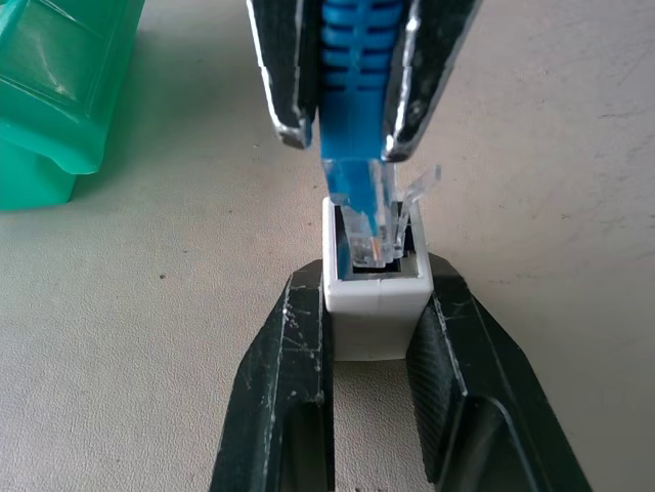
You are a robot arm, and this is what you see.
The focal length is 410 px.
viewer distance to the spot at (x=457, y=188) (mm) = 107
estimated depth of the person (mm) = Not in this picture
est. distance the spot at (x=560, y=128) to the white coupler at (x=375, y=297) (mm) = 85
